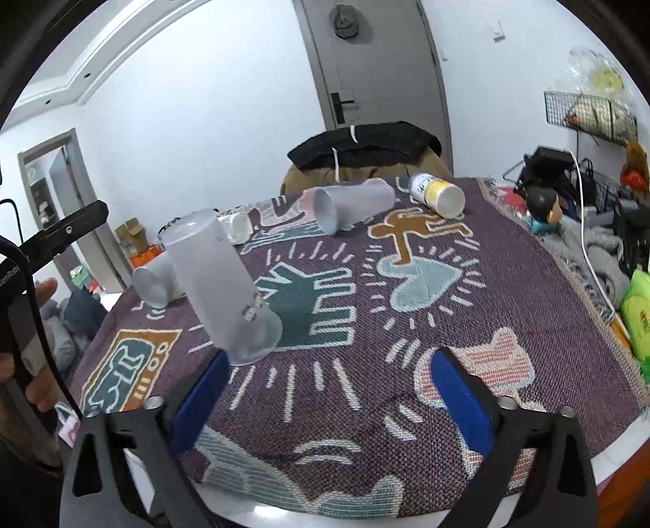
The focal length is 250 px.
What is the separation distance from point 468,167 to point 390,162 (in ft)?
3.381

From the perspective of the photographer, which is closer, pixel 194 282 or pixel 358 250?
pixel 194 282

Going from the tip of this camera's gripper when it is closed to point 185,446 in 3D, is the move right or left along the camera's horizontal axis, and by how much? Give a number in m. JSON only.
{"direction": "left", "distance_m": 0.049}

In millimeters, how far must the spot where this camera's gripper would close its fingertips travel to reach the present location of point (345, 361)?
107

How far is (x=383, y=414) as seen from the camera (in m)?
0.177

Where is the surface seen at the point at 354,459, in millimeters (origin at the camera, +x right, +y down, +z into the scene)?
(19, 134, 150)

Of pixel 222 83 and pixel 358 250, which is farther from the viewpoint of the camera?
pixel 222 83

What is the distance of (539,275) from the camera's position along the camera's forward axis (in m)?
0.239

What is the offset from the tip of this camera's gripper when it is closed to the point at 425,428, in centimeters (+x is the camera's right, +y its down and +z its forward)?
(7.3, 7.8, 2.8)

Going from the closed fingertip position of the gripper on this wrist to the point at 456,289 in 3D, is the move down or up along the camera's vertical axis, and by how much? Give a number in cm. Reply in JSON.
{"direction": "up", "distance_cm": 2.5}

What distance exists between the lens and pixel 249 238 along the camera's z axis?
0.523m

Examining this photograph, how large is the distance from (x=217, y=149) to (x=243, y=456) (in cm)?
205.4

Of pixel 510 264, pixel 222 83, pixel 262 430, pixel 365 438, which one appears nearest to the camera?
pixel 365 438

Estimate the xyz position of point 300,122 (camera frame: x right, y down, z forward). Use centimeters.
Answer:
(-20.0, -111.0, 151.6)

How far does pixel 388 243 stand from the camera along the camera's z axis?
1.252ft

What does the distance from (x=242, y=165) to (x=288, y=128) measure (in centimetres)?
46.9

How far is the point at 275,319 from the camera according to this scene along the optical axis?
0.908ft

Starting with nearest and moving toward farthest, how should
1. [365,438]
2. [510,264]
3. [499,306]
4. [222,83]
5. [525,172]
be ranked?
[365,438]
[499,306]
[510,264]
[525,172]
[222,83]

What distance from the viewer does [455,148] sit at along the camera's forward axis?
4.737 feet

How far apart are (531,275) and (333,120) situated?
5.501ft

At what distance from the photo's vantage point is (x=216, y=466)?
154mm

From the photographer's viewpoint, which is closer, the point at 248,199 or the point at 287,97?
the point at 287,97

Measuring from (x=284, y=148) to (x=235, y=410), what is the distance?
181.8 cm

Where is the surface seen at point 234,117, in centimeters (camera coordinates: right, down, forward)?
(-70.7, -120.8, 149.4)

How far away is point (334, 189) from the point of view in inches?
16.13

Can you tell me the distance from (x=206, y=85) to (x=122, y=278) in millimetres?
2320

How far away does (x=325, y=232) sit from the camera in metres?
0.455
